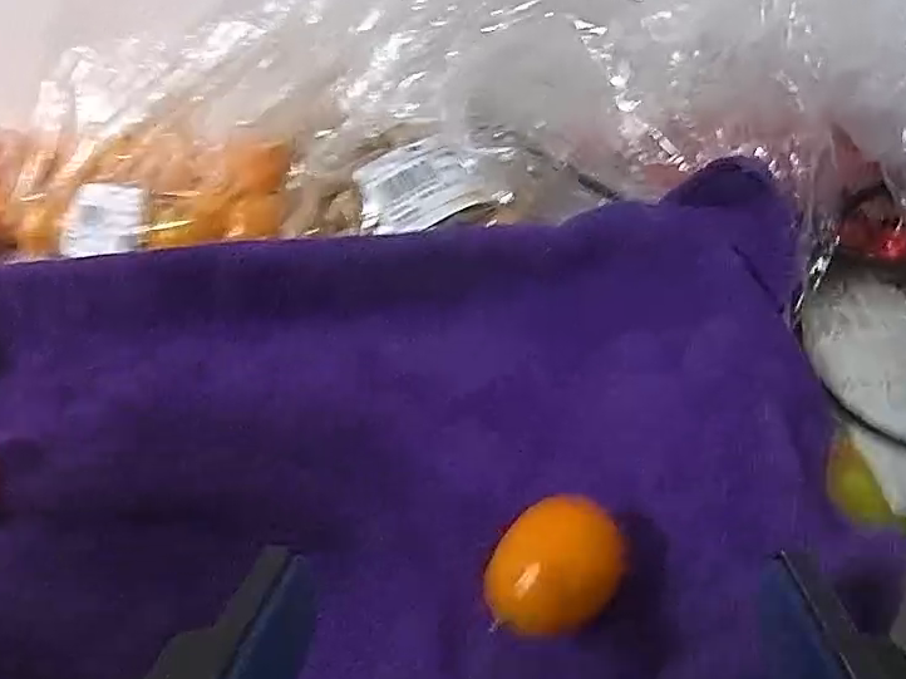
> Imagine sliding the purple cloth near (368, 461) to where the smaller oval orange near (552, 561) is: how far left/right, up/down and forward/back does it go, by the camera's axes?
a) 57 mm left, 17 mm down and 56 mm back
b) 57 mm right, 17 mm down and 56 mm back
b)
> Is the smaller oval orange near (552, 561) too wide to go between the gripper's fingers at their full opening of 60 mm?
a) Yes
b) No
b)
